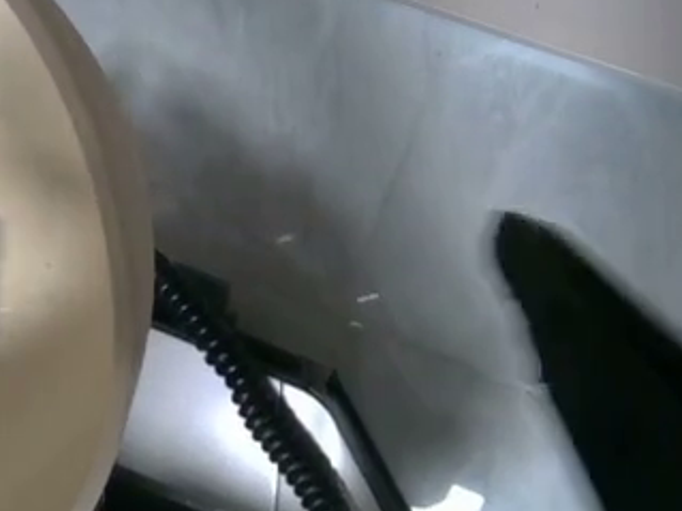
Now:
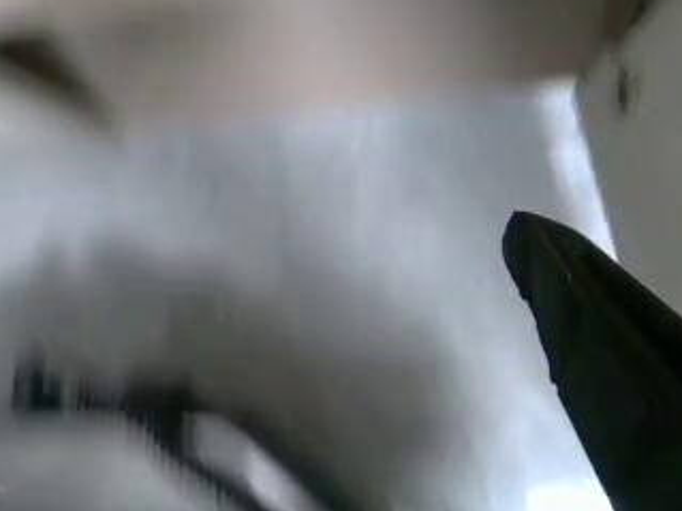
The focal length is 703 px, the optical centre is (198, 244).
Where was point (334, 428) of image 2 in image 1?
[358, 394]
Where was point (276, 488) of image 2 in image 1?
[353, 485]
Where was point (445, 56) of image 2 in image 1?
out of view
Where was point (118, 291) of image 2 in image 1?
[182, 151]
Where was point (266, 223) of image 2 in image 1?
[387, 147]
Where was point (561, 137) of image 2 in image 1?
out of view
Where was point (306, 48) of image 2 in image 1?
out of view
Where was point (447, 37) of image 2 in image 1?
out of view
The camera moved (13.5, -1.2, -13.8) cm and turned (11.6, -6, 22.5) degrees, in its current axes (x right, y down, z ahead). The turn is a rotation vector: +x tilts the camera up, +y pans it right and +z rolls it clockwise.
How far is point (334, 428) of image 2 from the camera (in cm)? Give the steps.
Same point in image 1: (358, 394)
Lens distortion: small
With the camera's turn undone = (358, 394) rotated by (-11.6, 6, -22.5) degrees = (527, 459)
Disparity in x = 527 - 334 = 193 px
Pixels from centre = 527 - 198 = 329 px
Depth = (focal length * move right - pixels from centre * move ahead) / disparity = (703 * 13.5 - 329 * (-13.8)) / 193 = (9490.5 - (-4540.2)) / 193 = 14030.7 / 193 = 72.7 cm
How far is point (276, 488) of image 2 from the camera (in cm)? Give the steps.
Same point in image 1: (353, 485)
Lens distortion: small
With the camera's turn undone = (353, 485) rotated by (-11.6, 6, -22.5) degrees = (570, 561)
Disparity in x = 570 - 276 = 294 px
Pixels from centre = 570 - 198 = 372 px
Depth = (focal length * move right - pixels from centre * move ahead) / disparity = (703 * 13.5 - 372 * (-13.8)) / 294 = (9490.5 - (-5133.6)) / 294 = 14624.1 / 294 = 49.7 cm
